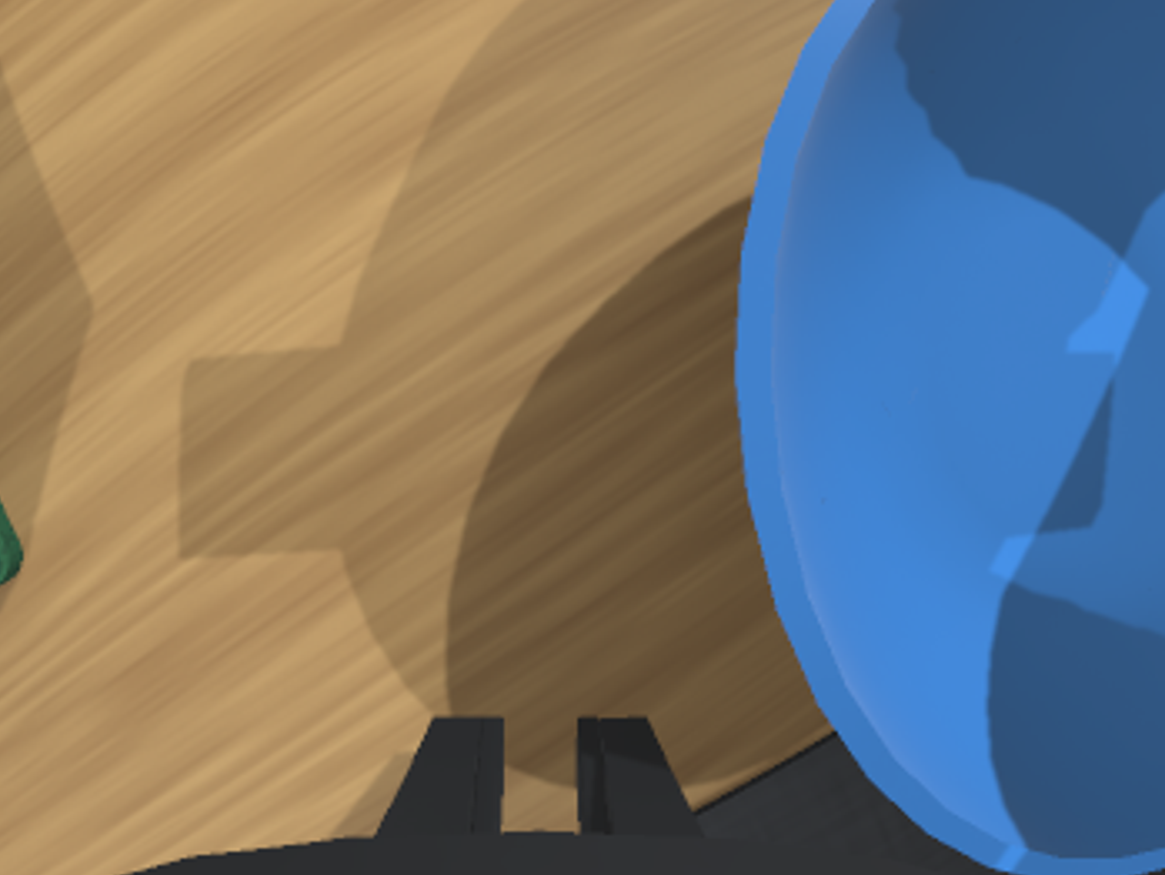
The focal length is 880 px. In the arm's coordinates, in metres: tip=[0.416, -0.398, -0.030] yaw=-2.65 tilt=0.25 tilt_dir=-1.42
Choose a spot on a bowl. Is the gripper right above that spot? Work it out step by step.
Bowl: at (1083, 379)
Spot straight below the gripper: (535, 723)
Error right in the image: about 0.073 m
Error up in the image: about 0.045 m
Image right, in the arm's axes = (cos(yaw), sin(yaw)) = (cos(-2.65), sin(-2.65)) = (-0.882, -0.472)
Image up, in the arm's axes = (-sin(yaw), cos(yaw)) = (0.472, -0.882)
Move = error right * image right + error up * image up = 0.073 * (-0.882, -0.472) + 0.045 * (0.472, -0.882) = (-0.043, -0.074) m
Goal = tip + move = (0.416, -0.398) + (-0.043, -0.074) = (0.373, -0.472) m
Distance to move = sqrt((-0.043)^2 + (-0.074)^2) = 0.086 m
Lined up (within 0.02 m)? 0.086 >= 0.02, so no
